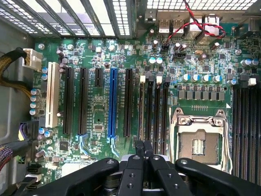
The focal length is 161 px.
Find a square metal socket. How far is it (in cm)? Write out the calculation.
Pixel: (199, 140)
Endpoints: (177, 137), (222, 139)
Apparent span = √((222 - 177)² + (139 - 137)²) = 45 px
Real span ≈ 6.0 cm
Distance from the camera = focal length × real span / apparent span = 161 × 6.0 / 45 = 21.5 cm
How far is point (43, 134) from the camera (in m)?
0.22
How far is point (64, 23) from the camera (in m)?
0.19
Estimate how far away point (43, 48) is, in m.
0.22
